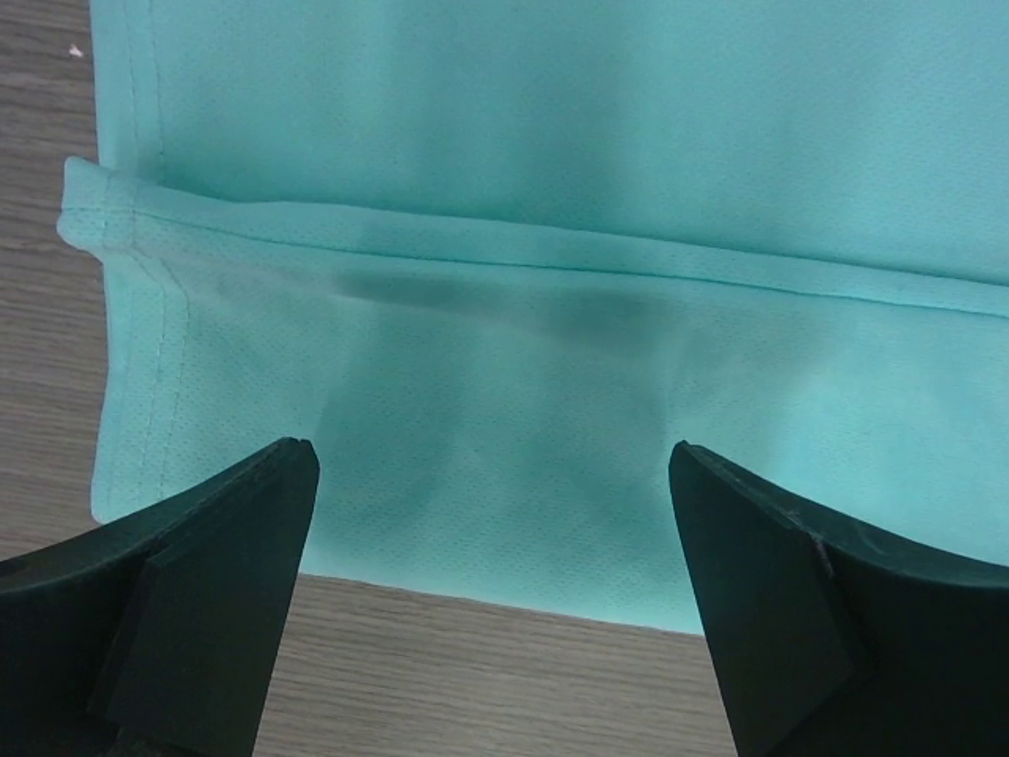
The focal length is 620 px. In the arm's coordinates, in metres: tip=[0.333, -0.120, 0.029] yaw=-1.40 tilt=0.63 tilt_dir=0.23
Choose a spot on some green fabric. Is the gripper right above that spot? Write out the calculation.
Green fabric: at (495, 248)
Where the gripper would land: (494, 441)
Gap right in the image ≈ 0.000 m
Gap up in the image ≈ 0.049 m
Image right, in the arm's axes = (cos(yaw), sin(yaw)) = (cos(-1.40), sin(-1.40)) = (0.170, -0.985)
Image up, in the arm's axes = (-sin(yaw), cos(yaw)) = (0.985, 0.170)
Move = gap right × image right + gap up × image up = 0.000 × (0.170, -0.985) + 0.049 × (0.985, 0.170) = (0.048, 0.008) m
Goal = tip + move = (0.333, -0.120) + (0.048, 0.008) = (0.381, -0.112) m
Length of the move = √(0.048² + 0.008²) = 0.049 m
Lined up (within 0.02 m)? 0.049 ≥ 0.02, so no
